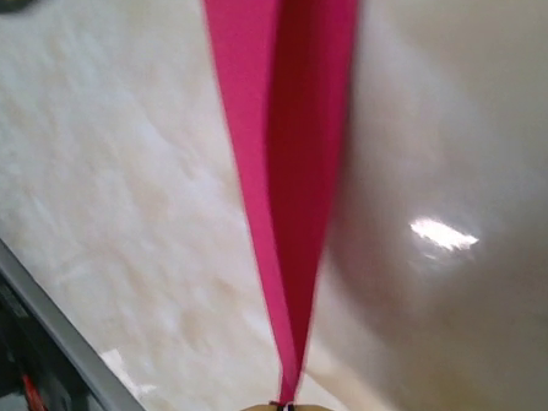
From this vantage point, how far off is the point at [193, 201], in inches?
5.3 inches.
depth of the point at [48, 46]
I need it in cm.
18.2 centimeters.
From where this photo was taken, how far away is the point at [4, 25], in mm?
212 millimeters.
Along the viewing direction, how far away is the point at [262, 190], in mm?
95 millimeters.
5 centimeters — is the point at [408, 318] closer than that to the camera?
No.
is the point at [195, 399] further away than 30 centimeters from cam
No.
